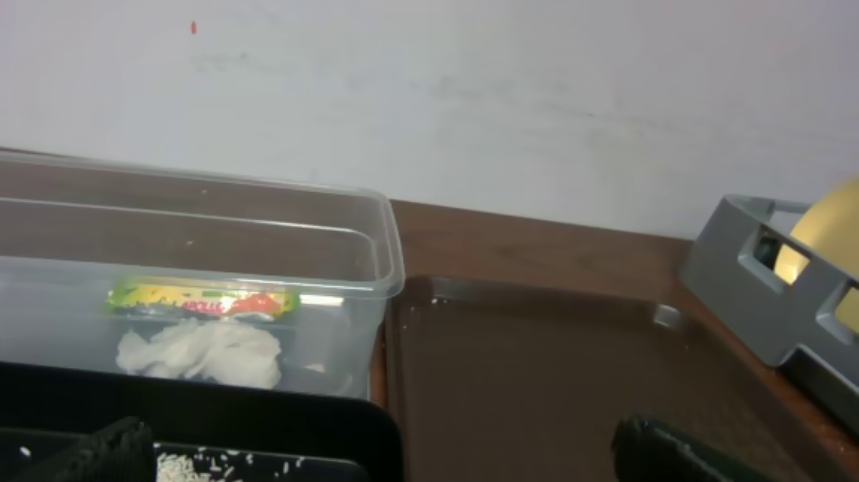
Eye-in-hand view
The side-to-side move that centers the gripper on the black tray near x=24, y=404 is 7.7 inches to the left.
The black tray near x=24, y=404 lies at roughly 10.3 inches from the camera.
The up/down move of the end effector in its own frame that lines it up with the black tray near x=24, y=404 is 4.3 inches down.
